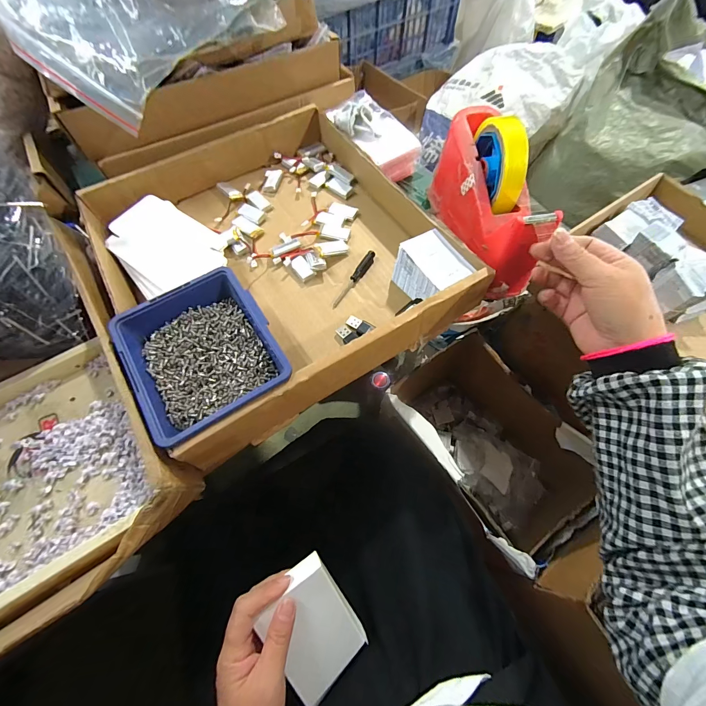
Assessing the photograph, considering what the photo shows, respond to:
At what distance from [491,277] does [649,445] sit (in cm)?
18.9

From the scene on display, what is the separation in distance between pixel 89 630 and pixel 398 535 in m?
0.994

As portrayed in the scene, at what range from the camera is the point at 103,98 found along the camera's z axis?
0.333 m

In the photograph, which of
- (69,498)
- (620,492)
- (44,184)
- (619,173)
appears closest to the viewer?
(620,492)

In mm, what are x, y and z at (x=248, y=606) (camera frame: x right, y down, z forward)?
(-87, 211, 273)

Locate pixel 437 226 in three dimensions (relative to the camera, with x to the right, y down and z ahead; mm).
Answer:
(95, -142, 369)

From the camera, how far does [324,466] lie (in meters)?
0.634

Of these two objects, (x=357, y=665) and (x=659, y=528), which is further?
(x=357, y=665)

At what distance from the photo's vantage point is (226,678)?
9.92 inches

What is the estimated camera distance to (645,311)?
9.60 inches

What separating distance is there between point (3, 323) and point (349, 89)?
0.531 metres

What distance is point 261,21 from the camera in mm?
396

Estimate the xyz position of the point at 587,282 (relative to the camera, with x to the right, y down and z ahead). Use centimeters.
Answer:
(18.9, -5.7, 26.5)

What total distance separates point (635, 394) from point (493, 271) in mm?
160

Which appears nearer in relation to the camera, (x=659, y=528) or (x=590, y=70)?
(x=659, y=528)

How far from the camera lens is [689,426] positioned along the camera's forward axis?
215mm

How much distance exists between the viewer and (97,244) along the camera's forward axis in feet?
1.221

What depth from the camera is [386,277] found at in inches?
15.71

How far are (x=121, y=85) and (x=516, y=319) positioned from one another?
76.1cm

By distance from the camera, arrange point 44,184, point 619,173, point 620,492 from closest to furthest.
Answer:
point 620,492, point 44,184, point 619,173

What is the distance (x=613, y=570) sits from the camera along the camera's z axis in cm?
26.3

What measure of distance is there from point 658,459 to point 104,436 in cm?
44.7
